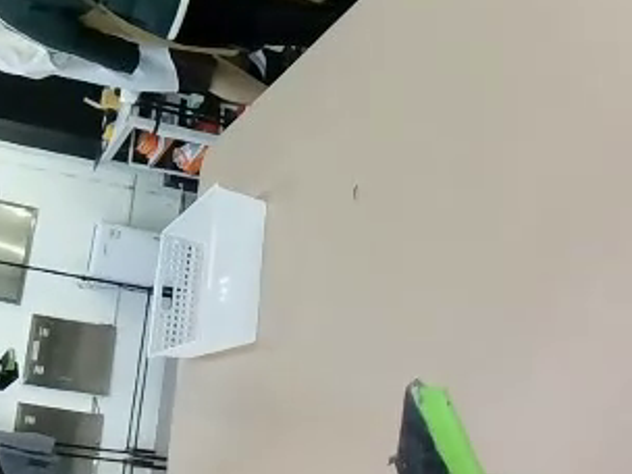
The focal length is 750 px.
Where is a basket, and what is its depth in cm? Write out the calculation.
Position in the image: (215, 269)
Endpoints: (201, 356), (214, 188)
Size in pixels = sqrt((214 - 201)^2 + (356 - 188)^2) = 169 px
True size: about 25.2 cm
Depth = focal length * true size / size in pixels = 750 * 25.2 / 169 = 111.8 cm
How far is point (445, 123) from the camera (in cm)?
63.0
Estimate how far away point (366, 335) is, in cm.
68.7
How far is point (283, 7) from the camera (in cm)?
235.8
